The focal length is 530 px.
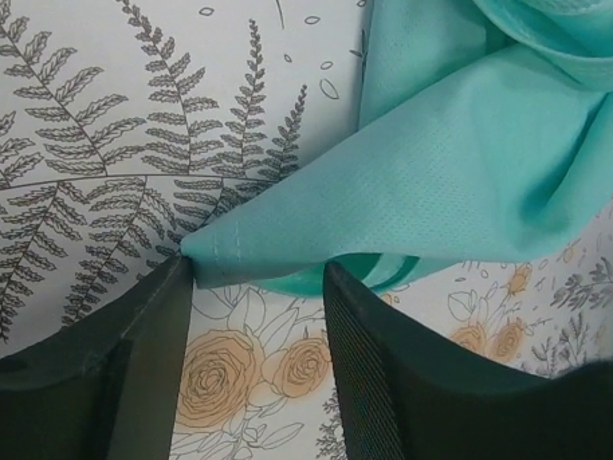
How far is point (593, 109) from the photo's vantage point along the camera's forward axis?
210 millimetres

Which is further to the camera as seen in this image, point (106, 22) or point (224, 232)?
point (224, 232)

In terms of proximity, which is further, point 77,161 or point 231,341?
point 231,341

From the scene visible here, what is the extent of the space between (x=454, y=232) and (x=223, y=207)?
0.073 metres

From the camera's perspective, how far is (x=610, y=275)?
363 mm

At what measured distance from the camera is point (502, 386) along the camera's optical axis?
0.220 feet

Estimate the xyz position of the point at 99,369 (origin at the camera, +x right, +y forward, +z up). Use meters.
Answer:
(-0.028, 0.071, -0.019)

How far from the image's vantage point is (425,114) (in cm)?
16.7

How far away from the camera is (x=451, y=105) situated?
0.556 ft

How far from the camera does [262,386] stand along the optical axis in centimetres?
19.9

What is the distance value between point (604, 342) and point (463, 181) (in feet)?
0.946

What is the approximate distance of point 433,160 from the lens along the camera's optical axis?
16.5 centimetres

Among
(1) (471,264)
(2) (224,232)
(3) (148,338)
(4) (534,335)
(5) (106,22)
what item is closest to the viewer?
(3) (148,338)

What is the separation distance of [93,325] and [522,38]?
0.513 ft

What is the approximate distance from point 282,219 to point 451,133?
0.061 meters

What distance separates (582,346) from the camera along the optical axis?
0.370 meters

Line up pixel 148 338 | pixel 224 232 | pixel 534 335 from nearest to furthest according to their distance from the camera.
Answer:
1. pixel 148 338
2. pixel 224 232
3. pixel 534 335

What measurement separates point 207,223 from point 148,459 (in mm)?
81

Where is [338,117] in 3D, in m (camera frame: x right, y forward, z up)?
(0.011, 0.183, 0.039)

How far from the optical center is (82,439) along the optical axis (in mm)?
59

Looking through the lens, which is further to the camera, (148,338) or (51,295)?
(51,295)

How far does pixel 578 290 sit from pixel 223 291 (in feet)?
0.843

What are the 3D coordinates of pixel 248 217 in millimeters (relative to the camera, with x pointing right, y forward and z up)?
(-17, 152, 4)
